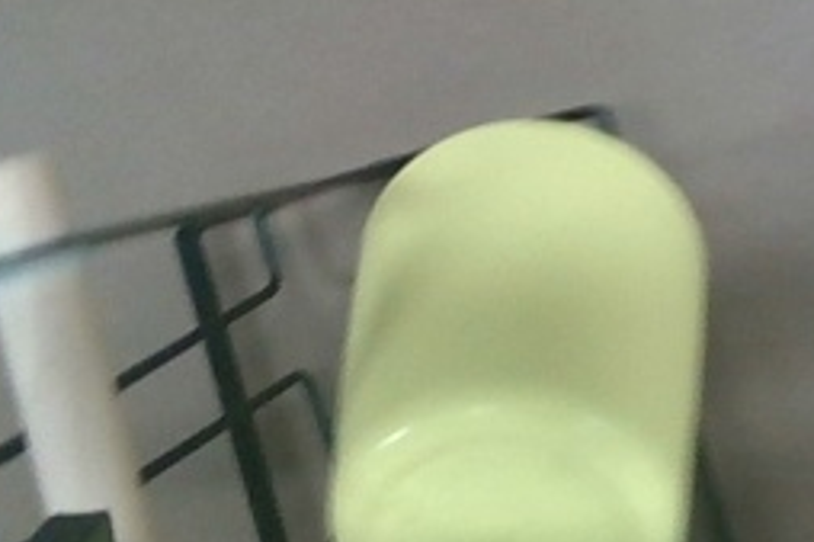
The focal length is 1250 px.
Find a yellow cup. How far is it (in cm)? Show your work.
Location: (520, 380)
Edge pixels: (344, 376), (695, 408)
Size in pixels = √((695 − 344)² + (408 − 376)²) = 352 px
Physical size ≈ 5.9 cm
Distance = focal length × physical size / size in pixels = 1250 × 5.9 / 352 = 21.0 cm
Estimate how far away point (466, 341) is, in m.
0.199
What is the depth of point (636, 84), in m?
0.342
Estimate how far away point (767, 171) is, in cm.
33.5
